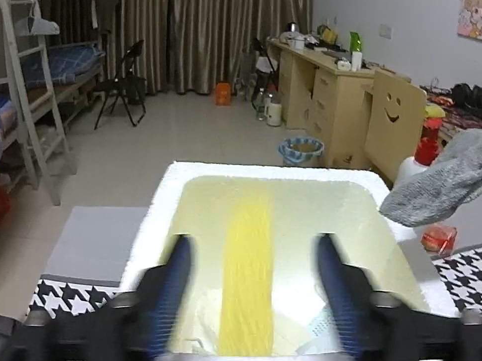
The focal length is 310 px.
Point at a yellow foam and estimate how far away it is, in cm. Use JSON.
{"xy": [246, 307], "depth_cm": 11.7}
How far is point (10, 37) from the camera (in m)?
1.08
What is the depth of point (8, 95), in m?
1.35
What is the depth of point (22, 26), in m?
1.30
